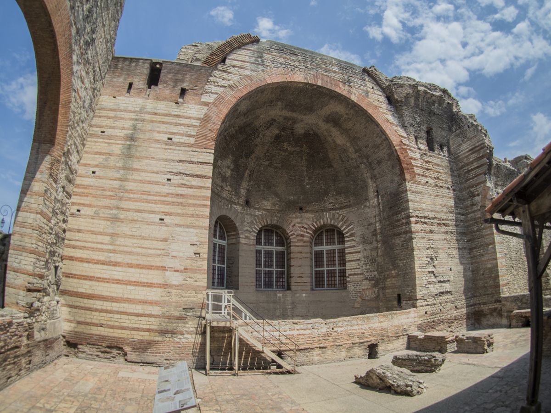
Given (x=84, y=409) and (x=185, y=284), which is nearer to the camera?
(x=84, y=409)

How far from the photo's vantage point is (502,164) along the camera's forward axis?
15195 mm

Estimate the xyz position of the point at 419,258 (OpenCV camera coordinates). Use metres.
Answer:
(4.72, 1.70, 11.92)

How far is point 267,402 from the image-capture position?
20.5ft

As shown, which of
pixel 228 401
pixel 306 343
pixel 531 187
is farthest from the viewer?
pixel 306 343

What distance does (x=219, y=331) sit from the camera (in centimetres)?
871

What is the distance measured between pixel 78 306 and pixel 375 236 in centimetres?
977

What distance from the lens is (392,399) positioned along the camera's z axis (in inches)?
253

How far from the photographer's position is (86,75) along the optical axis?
9086 millimetres

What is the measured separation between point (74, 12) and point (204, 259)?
624cm

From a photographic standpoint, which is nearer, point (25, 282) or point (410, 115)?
point (25, 282)

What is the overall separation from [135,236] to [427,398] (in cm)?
714

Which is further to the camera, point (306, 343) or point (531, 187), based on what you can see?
point (306, 343)

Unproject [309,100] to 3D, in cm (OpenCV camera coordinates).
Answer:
(125, -387, 1329)

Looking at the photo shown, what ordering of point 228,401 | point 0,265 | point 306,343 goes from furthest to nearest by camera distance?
point 306,343 > point 0,265 > point 228,401

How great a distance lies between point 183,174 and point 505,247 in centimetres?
1151

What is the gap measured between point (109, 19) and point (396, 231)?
11.1 meters

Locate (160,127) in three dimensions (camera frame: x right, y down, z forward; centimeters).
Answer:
(-319, -219, 1013)

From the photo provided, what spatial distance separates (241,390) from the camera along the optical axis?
22.7ft

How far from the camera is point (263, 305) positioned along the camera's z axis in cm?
1340

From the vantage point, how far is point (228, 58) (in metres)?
11.8

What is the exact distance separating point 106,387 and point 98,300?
2.41m

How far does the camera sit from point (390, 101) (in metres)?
13.9
